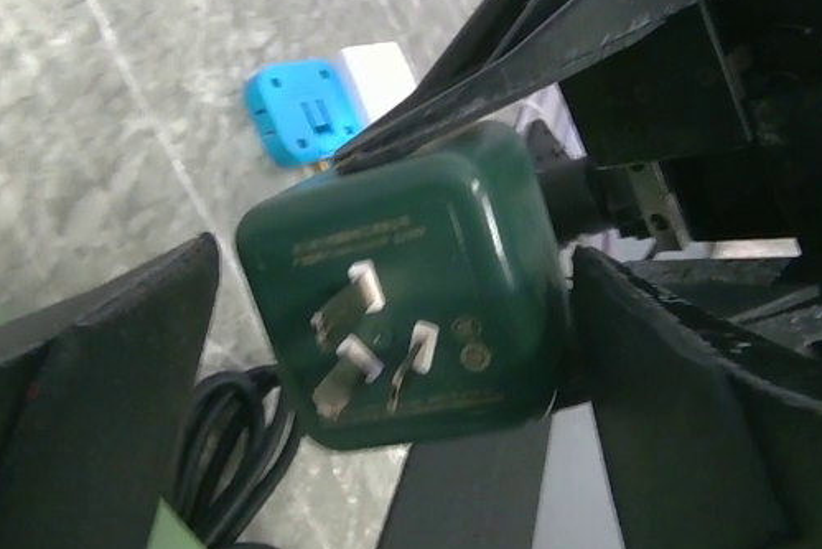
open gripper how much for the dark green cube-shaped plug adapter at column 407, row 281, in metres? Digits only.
0.065

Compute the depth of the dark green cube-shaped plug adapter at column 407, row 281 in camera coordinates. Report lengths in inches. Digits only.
4.8

